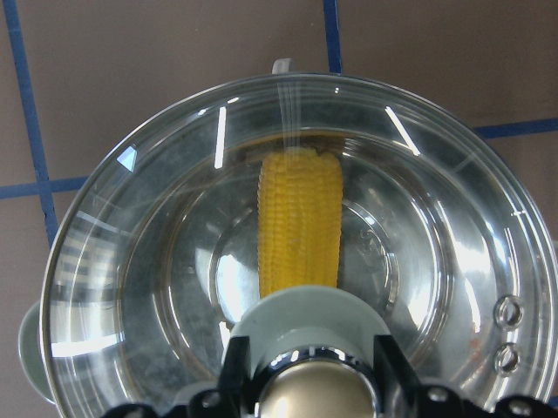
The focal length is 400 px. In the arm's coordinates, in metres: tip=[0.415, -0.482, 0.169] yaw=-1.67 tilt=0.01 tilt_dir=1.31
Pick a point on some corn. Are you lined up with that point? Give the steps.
Corn: at (300, 217)
Going straight down, the gripper lands at: (311, 357)
Gap right in the image: about -0.002 m
Gap up in the image: about 0.048 m
Image right, in the arm's axes = (cos(yaw), sin(yaw)) = (cos(-1.67), sin(-1.67)) = (-0.099, -0.995)
Image up, in the arm's axes = (-sin(yaw), cos(yaw)) = (0.995, -0.099)
Move = gap right * image right + gap up * image up = -0.002 * (-0.099, -0.995) + 0.048 * (0.995, -0.099) = (0.048, -0.003) m
New position = tip + move = (0.415, -0.482) + (0.048, -0.003) = (0.463, -0.485) m
Length of the move = sqrt(0.048^2 + (-0.003)^2) = 0.048 m
Lined up (within 0.02 m)? 0.048 >= 0.02, so no
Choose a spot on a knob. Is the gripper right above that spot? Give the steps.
Knob: at (317, 394)
Going straight down, the gripper lands at: (311, 357)
Gap right in the image: about 0.000 m
Gap up in the image: about 0.002 m
Image right, in the arm's axes = (cos(yaw), sin(yaw)) = (cos(-1.67), sin(-1.67)) = (-0.099, -0.995)
Image up, in the arm's axes = (-sin(yaw), cos(yaw)) = (0.995, -0.099)
Move = gap right * image right + gap up * image up = 0.000 * (-0.099, -0.995) + 0.002 * (0.995, -0.099) = (0.002, 0.000) m
New position = tip + move = (0.415, -0.482) + (0.002, 0.000) = (0.417, -0.482) m
Length of the move = sqrt(0.002^2 + 0.000^2) = 0.002 m
Lined up (within 0.02 m)? 0.002 < 0.02, so yes
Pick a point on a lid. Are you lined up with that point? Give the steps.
Lid: at (157, 262)
Going straight down, the gripper lands at: (311, 357)
Gap right in the image: about -0.087 m
Gap up in the image: about 0.020 m
Image right, in the arm's axes = (cos(yaw), sin(yaw)) = (cos(-1.67), sin(-1.67)) = (-0.099, -0.995)
Image up, in the arm's axes = (-sin(yaw), cos(yaw)) = (0.995, -0.099)
Move = gap right * image right + gap up * image up = -0.087 * (-0.099, -0.995) + 0.020 * (0.995, -0.099) = (0.029, 0.085) m
New position = tip + move = (0.415, -0.482) + (0.029, 0.085) = (0.444, -0.397) m
Length of the move = sqrt(0.029^2 + 0.085^2) = 0.090 m
Lined up (within 0.02 m)? 0.090 >= 0.02, so no
